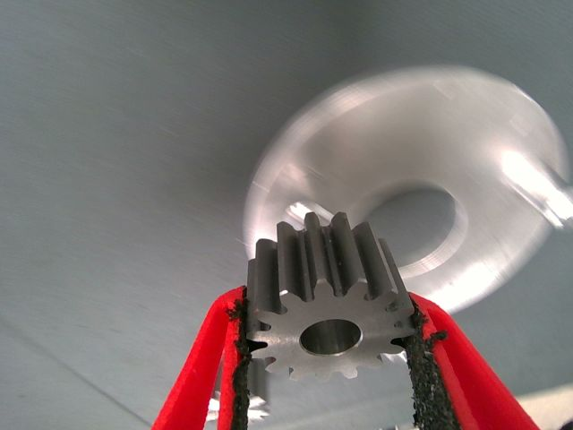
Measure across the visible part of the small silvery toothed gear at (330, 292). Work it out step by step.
True size ≈ 4.0 cm
Opposite edges: (330, 225), (330, 375)
Apparent size = 375 - 225 = 150 px
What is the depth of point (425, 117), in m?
0.122
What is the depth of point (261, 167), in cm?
13.3
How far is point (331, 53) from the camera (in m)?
0.112
